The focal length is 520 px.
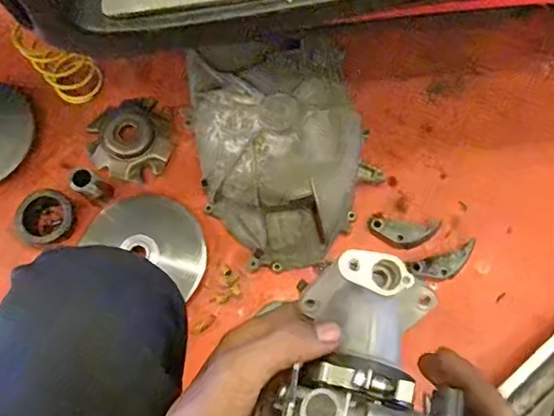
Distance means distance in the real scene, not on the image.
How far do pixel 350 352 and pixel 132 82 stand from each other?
59.8cm

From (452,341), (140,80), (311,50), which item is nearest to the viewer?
(452,341)

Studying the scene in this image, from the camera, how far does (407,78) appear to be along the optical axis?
70.3cm

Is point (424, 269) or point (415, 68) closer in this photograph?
point (424, 269)

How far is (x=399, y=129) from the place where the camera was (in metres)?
0.695

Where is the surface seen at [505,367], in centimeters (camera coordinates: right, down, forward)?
(26.5, 18.4, 60.1)

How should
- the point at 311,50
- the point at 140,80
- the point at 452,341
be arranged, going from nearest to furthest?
the point at 452,341, the point at 311,50, the point at 140,80

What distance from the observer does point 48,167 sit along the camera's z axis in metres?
0.717

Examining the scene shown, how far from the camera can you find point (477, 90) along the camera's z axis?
70.0 centimetres

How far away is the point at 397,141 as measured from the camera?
693 millimetres

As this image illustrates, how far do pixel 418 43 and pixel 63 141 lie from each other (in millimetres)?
510

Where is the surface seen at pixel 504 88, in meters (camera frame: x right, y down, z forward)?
(0.313, -0.164, 0.702)

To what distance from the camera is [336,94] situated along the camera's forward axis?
640mm

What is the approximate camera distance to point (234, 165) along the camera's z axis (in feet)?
2.021

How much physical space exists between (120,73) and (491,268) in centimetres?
56.6

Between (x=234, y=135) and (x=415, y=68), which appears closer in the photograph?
(x=234, y=135)

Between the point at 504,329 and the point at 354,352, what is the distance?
43.4 cm

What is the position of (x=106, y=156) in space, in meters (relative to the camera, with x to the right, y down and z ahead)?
(-0.222, -0.068, 0.684)

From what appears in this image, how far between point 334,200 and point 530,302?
27.0 cm

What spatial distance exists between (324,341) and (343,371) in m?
0.017

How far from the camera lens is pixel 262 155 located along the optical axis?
0.610 meters

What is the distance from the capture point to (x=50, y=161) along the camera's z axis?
0.718 meters

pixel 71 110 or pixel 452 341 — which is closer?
pixel 452 341
